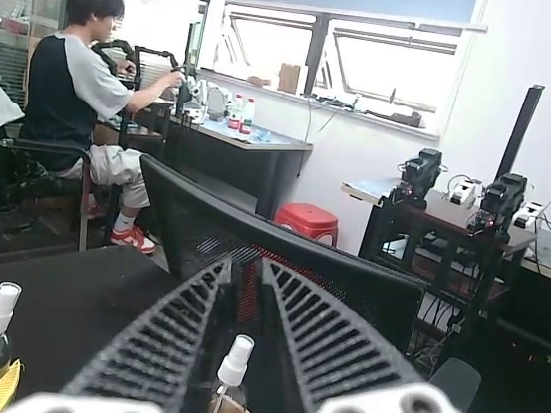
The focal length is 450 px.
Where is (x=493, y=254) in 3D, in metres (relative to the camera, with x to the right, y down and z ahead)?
(0.501, 0.109, 1.041)

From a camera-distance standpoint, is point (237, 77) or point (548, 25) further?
point (237, 77)

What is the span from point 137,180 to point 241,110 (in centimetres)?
64.1

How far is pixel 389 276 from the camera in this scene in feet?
1.58

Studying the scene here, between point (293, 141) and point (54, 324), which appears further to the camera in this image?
point (293, 141)

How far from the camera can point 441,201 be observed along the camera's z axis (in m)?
1.31

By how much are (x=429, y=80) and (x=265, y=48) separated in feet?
3.32

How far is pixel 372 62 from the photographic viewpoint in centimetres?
211.2

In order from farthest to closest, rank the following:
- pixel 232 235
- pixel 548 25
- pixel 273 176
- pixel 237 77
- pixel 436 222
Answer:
pixel 237 77 → pixel 273 176 → pixel 548 25 → pixel 436 222 → pixel 232 235

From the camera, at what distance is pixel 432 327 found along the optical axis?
5.026ft

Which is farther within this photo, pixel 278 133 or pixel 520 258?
pixel 278 133

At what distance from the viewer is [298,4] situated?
2.34m

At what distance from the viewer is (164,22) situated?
2658mm

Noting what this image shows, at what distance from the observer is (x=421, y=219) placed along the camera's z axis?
1.15m

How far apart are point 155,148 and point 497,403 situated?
1.61 meters

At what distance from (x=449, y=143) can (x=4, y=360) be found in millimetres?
1751

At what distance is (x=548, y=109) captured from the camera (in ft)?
5.25

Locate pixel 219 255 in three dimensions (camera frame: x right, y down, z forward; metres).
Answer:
(-0.075, 0.066, 0.610)

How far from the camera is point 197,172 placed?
2457mm

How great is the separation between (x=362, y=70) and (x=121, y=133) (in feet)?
3.78

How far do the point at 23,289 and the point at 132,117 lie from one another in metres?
1.39

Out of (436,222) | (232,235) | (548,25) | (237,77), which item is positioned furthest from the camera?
(237,77)

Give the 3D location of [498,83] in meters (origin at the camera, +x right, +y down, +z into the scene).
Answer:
(0.855, -0.474, 1.715)
